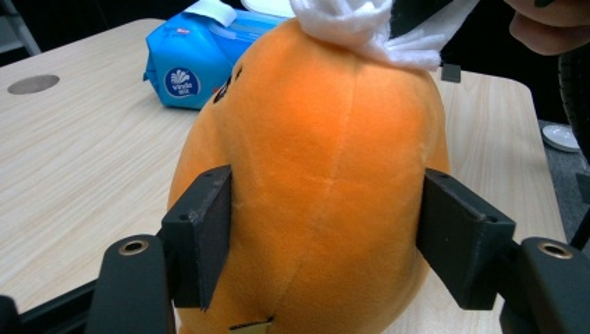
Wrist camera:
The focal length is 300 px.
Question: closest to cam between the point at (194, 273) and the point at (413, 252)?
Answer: point at (194, 273)

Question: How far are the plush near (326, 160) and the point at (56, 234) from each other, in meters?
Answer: 0.20

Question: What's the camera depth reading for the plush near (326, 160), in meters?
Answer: 0.07

